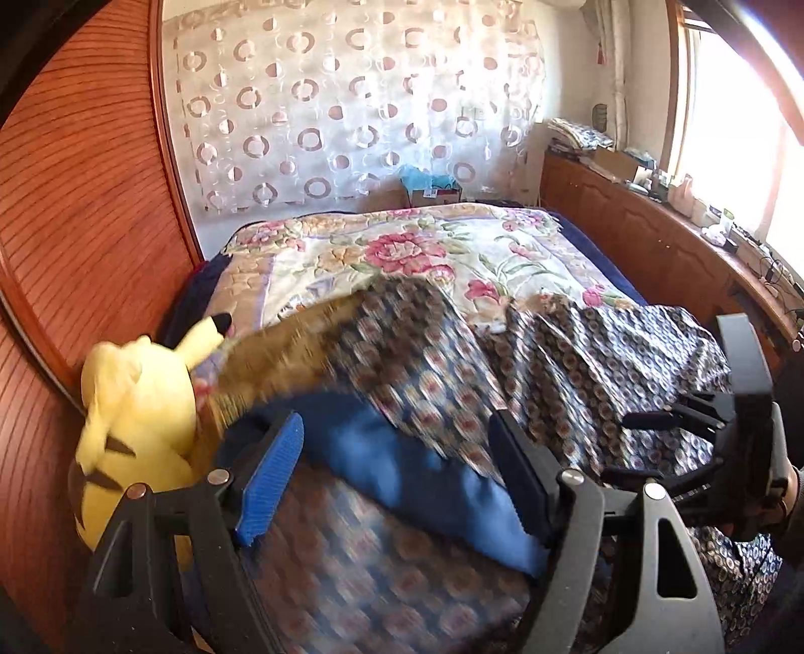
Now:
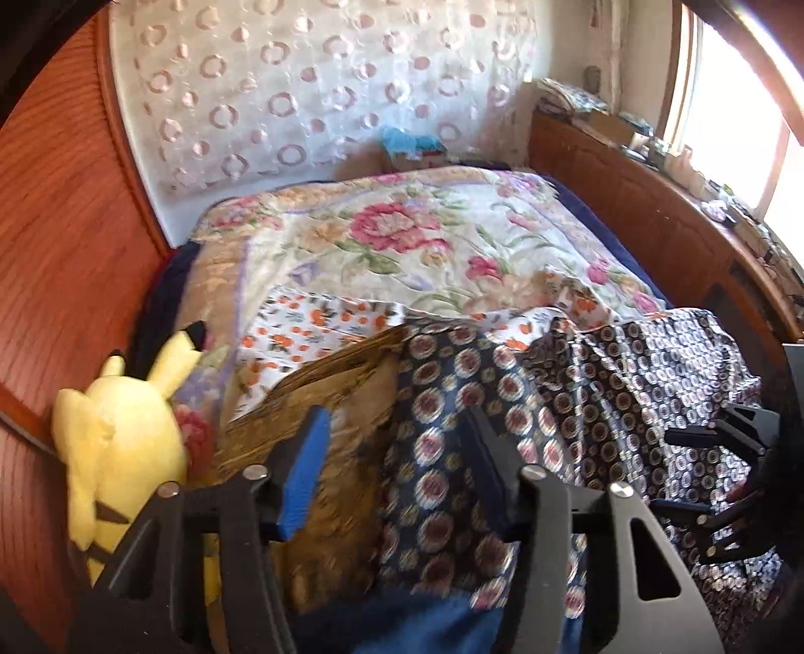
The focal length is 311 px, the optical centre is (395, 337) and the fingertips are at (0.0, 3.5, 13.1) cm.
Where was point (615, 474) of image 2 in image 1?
[560, 424]
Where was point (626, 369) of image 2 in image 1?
[577, 339]
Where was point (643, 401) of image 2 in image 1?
[594, 365]
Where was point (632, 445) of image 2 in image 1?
[578, 398]
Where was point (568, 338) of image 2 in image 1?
[519, 312]
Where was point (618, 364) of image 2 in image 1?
[569, 335]
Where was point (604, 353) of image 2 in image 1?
[555, 326]
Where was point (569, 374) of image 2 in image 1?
[512, 331]
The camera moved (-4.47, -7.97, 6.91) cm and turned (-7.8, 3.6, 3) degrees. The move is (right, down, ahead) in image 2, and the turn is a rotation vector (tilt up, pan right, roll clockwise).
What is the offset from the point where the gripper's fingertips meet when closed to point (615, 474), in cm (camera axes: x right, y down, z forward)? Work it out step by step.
Match in image 1: (560, 424)
Lens distortion: too large to triangulate
Depth ≈ 18.2 cm
Right of the camera ≈ 17.4 cm
Down from the camera ≈ 10.7 cm
Offset = (right, down, depth) - fingertips = (17.4, 10.7, 18.2) - (0.0, 3.5, 13.1) = (17.4, 7.2, 5.1) cm
Is that point where the fingertips would close? no
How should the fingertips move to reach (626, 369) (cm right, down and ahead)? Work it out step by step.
Match in image 1: (577, 339)
Lens distortion: too large to triangulate
Depth ≈ 23.9 cm
Right of the camera ≈ 22.5 cm
Down from the camera ≈ 3.1 cm
Offset = (right, down, depth) - fingertips = (22.5, 3.1, 23.9) - (0.0, 3.5, 13.1) = (22.5, -0.4, 10.8) cm
Is that point where the fingertips would close? no
